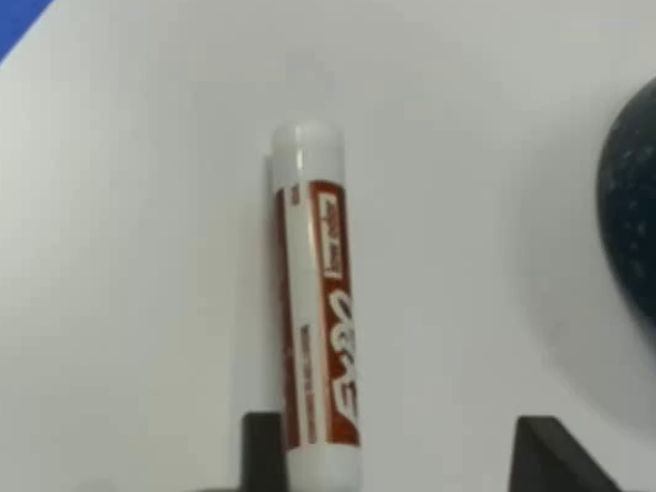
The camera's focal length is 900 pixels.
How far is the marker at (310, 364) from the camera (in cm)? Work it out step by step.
Real size ≈ 1.6 cm
Edge pixels: (284, 366), (355, 361)
Size in pixels = √((355 − 284)² + (366 − 361)²) = 71 px
Depth = focal length × real size / size in pixels = 900 × 1.6 / 71 = 20.3 cm
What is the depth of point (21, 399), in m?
0.203
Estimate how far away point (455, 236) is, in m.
0.246
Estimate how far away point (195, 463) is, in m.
0.213
